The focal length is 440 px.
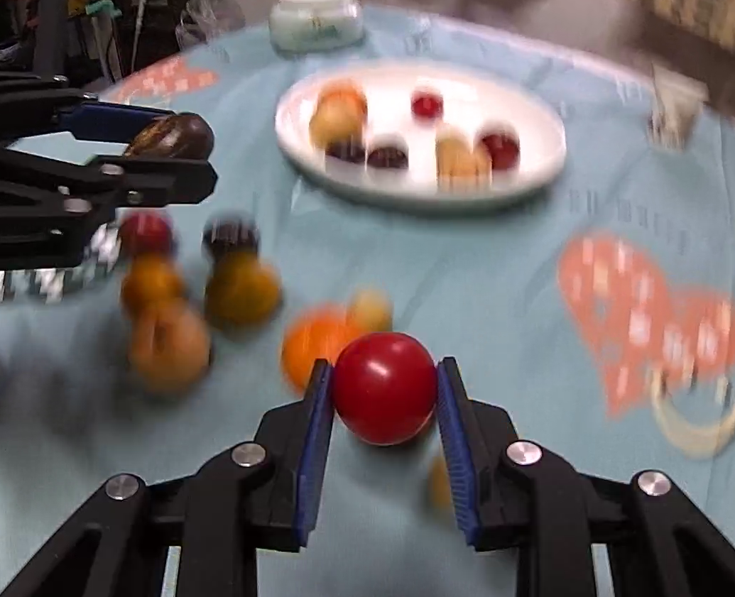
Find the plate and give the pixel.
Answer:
(542, 153)

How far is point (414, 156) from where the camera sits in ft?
1.157

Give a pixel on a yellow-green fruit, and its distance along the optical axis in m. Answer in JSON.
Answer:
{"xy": [241, 292], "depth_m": 0.223}

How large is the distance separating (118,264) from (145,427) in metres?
0.129

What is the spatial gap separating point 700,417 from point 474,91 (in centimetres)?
37.5

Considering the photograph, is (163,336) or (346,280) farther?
(346,280)

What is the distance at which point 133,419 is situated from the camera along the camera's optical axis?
19.8 cm

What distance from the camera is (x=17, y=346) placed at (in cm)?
21.6

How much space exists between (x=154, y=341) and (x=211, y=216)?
5.14 inches

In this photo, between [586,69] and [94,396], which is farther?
[586,69]

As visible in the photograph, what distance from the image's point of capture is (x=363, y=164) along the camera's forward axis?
12.56 inches

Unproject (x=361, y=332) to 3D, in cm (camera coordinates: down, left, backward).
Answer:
(1.6, 0.3, -20.7)

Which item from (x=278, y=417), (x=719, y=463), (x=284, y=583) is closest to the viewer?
(x=278, y=417)

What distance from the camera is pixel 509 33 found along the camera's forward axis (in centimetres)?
98.8

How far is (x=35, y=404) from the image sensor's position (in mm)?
193

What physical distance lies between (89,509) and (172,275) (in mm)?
194

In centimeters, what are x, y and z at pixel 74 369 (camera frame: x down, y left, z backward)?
(4.5, 17.2, -21.2)

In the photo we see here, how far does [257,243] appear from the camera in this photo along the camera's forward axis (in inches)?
10.86

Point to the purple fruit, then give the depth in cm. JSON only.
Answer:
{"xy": [173, 137], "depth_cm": 15.6}

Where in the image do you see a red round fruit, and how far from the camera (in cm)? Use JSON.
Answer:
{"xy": [385, 397], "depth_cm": 10.8}

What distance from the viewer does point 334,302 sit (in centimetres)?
25.4
